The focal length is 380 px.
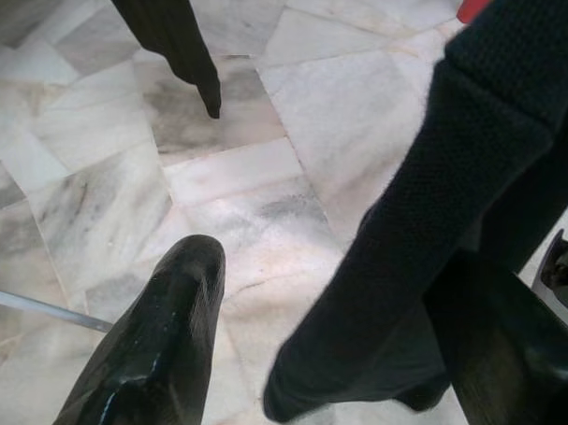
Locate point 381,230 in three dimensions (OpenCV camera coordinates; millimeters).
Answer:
(18, 3, 71)

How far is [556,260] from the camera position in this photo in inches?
15.14

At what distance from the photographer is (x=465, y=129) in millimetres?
60

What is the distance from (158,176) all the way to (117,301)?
0.31m

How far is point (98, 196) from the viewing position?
3.078 feet

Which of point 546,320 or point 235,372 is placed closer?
point 546,320

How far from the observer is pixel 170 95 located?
1030mm

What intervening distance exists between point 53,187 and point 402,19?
1.01m

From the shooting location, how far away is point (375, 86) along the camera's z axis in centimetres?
94.0

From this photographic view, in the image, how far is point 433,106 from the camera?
2.50 inches

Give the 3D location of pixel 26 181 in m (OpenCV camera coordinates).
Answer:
(-0.669, -0.080, 0.992)

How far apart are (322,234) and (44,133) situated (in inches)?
32.35

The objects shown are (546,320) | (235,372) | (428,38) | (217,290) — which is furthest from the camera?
(428,38)

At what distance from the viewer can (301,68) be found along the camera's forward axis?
1.00 m

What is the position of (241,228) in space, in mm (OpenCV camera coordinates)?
(-93, 36, 845)

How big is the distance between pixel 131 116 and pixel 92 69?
0.24 meters

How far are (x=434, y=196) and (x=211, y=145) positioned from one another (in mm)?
918

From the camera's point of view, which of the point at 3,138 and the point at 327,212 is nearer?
the point at 327,212

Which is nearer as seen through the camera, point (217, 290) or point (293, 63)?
point (217, 290)

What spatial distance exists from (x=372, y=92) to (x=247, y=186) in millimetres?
385

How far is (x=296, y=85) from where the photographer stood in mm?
977

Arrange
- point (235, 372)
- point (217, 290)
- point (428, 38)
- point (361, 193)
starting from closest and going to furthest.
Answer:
point (217, 290) < point (235, 372) < point (361, 193) < point (428, 38)

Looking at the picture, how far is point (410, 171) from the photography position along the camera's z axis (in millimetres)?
68
